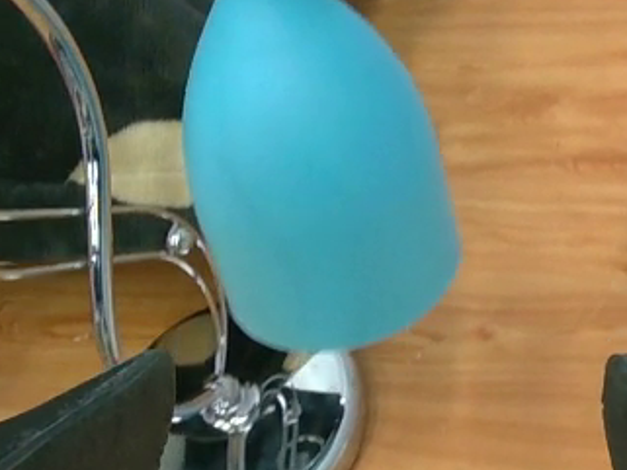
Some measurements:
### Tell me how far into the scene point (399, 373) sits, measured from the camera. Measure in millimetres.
roughly 437 millimetres

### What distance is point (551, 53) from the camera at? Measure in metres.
roughly 0.570 metres

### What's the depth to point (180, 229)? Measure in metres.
roughly 0.372 metres

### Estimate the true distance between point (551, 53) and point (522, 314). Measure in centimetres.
roughly 23.6 centimetres

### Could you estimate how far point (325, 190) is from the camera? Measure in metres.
roughly 0.210 metres

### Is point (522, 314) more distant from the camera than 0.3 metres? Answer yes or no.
yes

